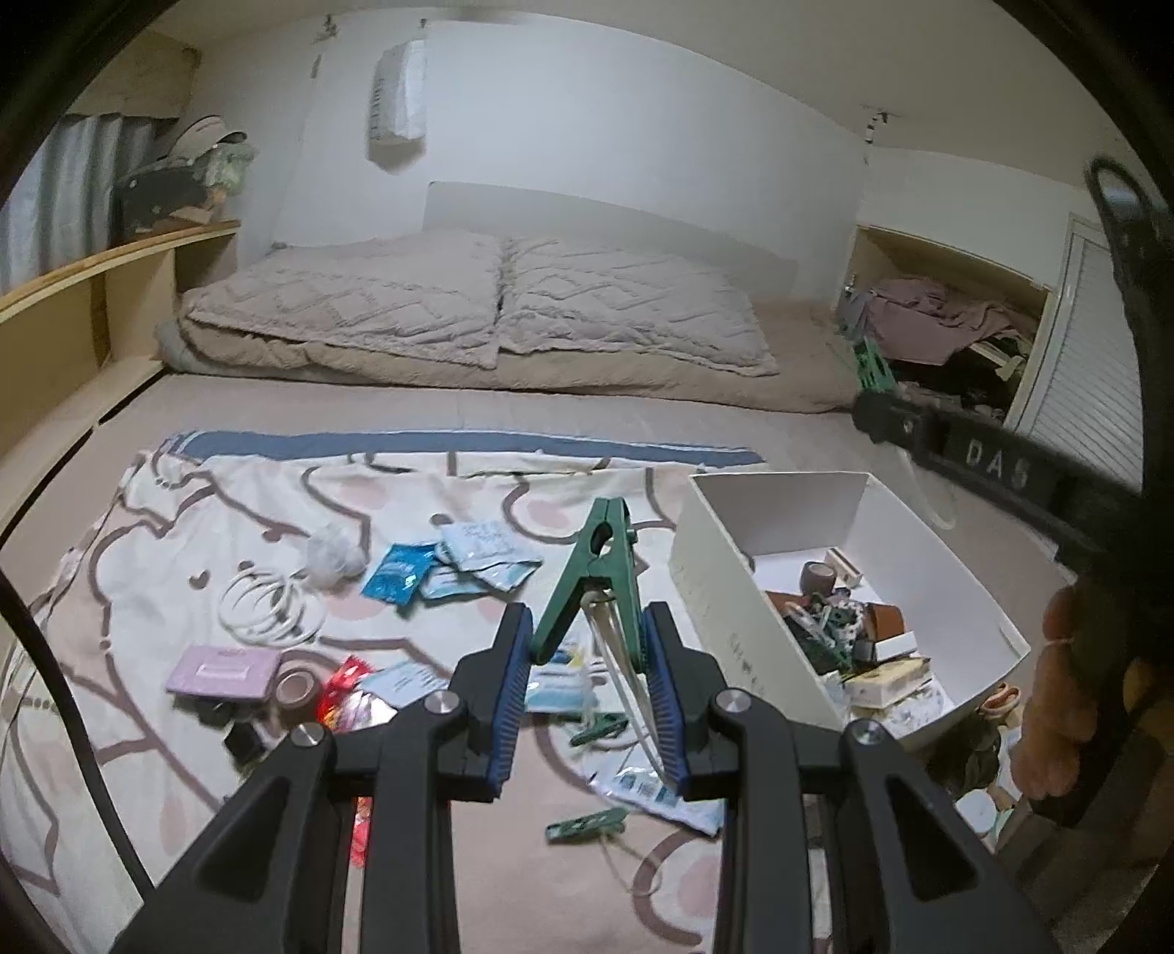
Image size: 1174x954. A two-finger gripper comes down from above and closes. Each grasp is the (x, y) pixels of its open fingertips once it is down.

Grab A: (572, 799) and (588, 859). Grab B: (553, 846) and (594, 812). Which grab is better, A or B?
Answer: A

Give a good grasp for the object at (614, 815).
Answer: [[577, 806], [589, 850]]

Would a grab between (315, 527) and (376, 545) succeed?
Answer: No

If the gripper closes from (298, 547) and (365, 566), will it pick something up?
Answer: Yes

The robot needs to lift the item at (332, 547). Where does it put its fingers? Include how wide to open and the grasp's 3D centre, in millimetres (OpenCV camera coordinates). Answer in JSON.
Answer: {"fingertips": [[300, 547], [364, 564]], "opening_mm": 75, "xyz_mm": [-238, 49, 377]}

